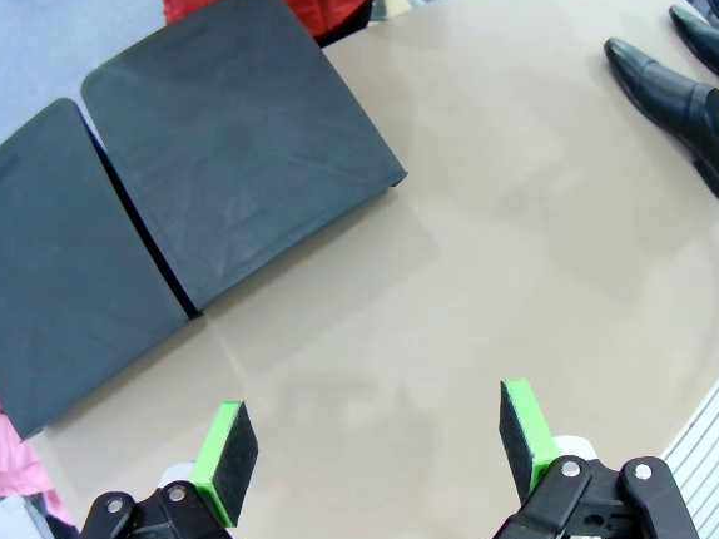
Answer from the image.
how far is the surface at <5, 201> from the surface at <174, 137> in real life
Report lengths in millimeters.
They're about 179 mm apart.

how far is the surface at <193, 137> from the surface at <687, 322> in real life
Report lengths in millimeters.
They're about 542 mm apart.

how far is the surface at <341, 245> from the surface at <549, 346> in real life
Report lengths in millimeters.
They're about 224 mm apart.

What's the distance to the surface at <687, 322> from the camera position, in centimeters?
About 41.7 cm.

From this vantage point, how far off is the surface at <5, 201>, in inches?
About 12.9 in.

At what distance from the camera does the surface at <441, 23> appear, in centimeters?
Estimated at 52.0 cm.

